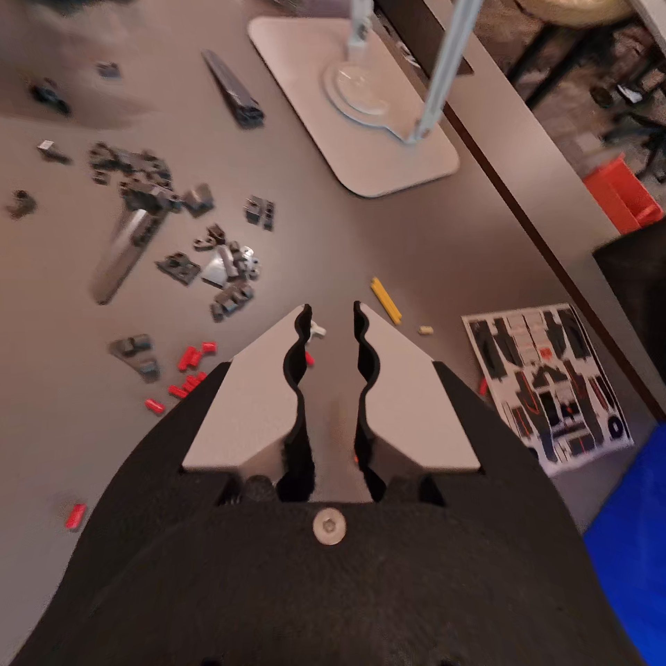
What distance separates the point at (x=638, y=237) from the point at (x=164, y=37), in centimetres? 52.6 centimetres
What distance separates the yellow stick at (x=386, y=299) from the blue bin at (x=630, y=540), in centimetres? 25.5 centimetres
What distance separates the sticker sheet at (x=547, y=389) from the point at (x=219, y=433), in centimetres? 30.8 centimetres
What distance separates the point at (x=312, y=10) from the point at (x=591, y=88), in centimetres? 355.4 centimetres
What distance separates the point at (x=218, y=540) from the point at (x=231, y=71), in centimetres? 35.3 centimetres
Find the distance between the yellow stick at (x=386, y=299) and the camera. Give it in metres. 0.238 metres
